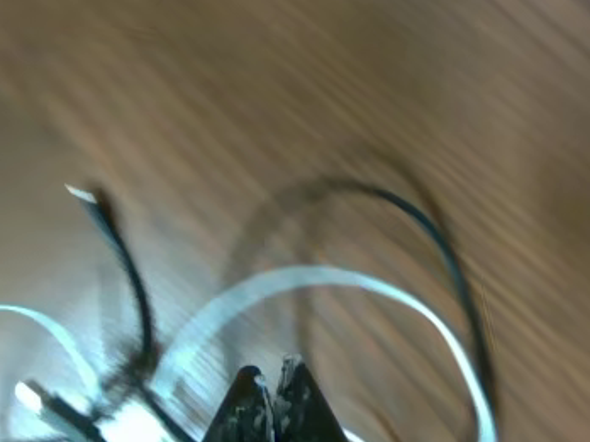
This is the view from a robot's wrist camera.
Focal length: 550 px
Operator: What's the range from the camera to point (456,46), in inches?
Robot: 10.8 in
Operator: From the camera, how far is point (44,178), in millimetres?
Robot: 293 mm
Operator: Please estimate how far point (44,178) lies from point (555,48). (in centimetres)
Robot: 26.9 cm
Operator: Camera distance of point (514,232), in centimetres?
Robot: 26.5 cm
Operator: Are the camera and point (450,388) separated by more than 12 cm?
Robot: yes
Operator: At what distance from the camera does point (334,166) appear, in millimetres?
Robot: 277 mm
